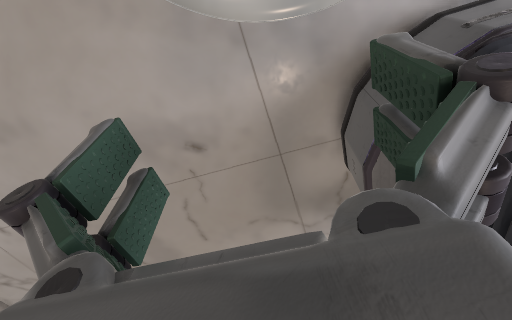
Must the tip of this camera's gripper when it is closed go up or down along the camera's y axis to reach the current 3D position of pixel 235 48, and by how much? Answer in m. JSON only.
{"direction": "up", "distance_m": 0.272}

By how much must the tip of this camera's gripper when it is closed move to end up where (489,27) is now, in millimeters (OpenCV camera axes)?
(404, -214, 330)

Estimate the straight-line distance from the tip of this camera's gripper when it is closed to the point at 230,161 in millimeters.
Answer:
766

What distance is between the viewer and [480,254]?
1.17 inches

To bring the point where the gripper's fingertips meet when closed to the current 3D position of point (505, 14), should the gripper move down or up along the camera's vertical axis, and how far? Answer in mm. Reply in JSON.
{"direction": "up", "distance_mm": 248}

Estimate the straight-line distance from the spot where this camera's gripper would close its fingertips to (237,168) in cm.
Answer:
78.2

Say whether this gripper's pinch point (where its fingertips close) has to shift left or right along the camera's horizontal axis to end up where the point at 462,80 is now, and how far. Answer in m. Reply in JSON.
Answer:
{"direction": "right", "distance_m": 0.052}

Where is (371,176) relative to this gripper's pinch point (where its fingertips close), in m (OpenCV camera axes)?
(0.264, 0.052, 0.476)

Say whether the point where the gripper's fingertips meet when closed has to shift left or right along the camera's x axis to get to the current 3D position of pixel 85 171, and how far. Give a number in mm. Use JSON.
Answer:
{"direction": "left", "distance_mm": 60}

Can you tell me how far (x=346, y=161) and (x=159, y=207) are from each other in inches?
28.55

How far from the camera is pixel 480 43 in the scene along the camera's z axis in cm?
43.8

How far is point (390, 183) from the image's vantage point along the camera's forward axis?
24.25 inches

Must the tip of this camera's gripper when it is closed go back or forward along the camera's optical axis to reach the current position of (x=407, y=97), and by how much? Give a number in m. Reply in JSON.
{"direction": "back", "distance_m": 0.042}

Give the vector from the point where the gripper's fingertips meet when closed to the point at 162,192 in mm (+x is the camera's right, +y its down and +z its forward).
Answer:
(-48, 32, 14)

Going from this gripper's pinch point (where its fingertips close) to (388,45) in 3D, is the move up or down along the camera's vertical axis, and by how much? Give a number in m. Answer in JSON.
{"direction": "up", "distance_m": 0.027}

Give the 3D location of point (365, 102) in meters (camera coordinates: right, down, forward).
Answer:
(0.257, -0.135, 0.625)

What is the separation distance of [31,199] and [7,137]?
3.351ft

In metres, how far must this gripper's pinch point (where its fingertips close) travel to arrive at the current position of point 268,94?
0.651

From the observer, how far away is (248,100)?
0.765 metres

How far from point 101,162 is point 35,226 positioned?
4.0cm
